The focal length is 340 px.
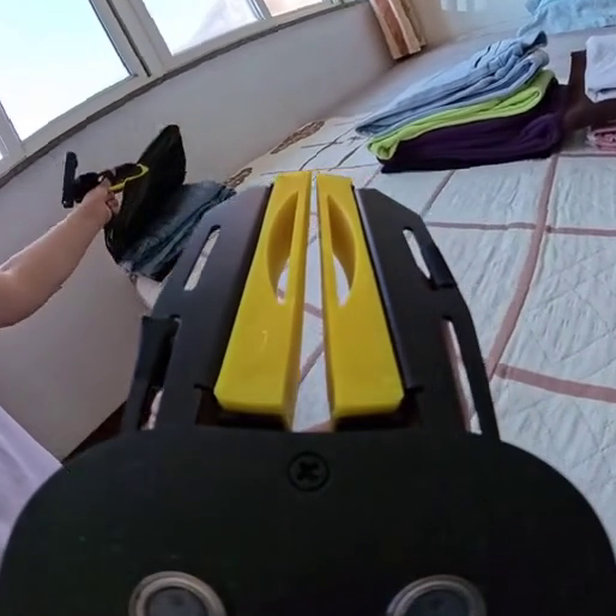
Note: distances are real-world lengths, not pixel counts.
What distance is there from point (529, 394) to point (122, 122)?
1.345 metres

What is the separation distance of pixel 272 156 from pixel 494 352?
1126 mm

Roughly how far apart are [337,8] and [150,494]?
2041mm

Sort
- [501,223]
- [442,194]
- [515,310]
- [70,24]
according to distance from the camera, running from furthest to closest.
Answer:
[70,24]
[442,194]
[501,223]
[515,310]

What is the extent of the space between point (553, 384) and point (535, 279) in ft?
0.382

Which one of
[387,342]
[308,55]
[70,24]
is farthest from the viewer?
[308,55]

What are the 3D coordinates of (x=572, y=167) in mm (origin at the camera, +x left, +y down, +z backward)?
(-382, -176, -361)

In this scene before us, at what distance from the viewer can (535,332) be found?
0.848 ft

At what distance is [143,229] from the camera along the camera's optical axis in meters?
0.824

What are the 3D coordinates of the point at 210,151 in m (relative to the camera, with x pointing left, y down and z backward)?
(0.395, -0.600, -1.193)

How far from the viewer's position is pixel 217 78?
3.648ft

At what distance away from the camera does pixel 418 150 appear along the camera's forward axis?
21.45 inches

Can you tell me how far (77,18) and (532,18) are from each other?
6.697ft

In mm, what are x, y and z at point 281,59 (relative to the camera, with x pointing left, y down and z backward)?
(131, -1104, -1230)

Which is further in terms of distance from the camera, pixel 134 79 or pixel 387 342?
pixel 134 79

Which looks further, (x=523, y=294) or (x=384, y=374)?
(x=523, y=294)

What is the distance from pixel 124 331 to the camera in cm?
126.1

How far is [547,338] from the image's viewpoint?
0.815ft

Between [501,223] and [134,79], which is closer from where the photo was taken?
[501,223]

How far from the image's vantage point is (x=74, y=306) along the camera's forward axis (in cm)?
112.3

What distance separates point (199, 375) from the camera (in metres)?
0.069

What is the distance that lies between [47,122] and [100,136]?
12.21 inches

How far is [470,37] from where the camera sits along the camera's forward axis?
131.2 centimetres
